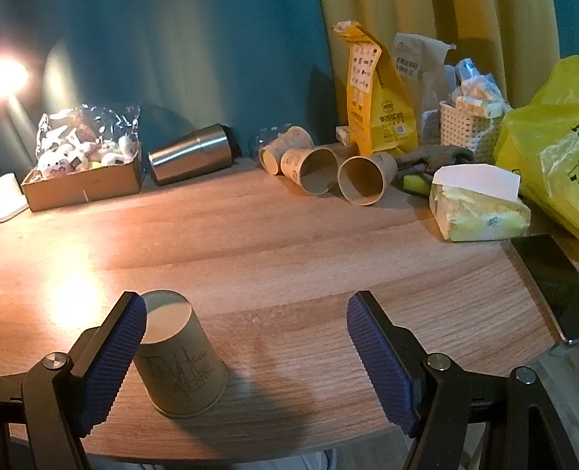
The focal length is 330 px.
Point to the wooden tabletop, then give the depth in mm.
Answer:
(251, 242), 421 mm

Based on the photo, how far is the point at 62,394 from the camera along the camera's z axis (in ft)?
0.195

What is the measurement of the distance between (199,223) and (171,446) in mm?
327

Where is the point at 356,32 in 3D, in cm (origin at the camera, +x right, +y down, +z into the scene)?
(11.7, -31.5, 44.0)

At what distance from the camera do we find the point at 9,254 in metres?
0.402

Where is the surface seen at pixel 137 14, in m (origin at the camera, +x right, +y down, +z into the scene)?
(-0.289, -0.434, 0.488)

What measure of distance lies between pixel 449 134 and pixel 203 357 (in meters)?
0.512

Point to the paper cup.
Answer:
[179, 362]

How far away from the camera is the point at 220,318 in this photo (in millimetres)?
311

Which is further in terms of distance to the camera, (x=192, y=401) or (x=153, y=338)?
(x=192, y=401)

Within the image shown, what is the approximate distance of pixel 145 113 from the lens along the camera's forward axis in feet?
2.040

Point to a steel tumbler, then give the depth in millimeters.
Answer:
[193,154], 586 millimeters

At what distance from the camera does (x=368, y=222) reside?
0.441 m

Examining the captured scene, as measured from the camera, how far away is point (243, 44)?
22.75 inches

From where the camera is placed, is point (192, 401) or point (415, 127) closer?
point (192, 401)

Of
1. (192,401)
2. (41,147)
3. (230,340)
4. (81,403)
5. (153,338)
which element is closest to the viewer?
(81,403)

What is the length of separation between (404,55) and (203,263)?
533 millimetres

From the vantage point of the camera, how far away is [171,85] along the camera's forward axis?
60.4cm

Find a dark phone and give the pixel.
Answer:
(558, 287)

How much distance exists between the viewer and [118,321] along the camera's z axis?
0.299 feet

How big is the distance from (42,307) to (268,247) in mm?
297
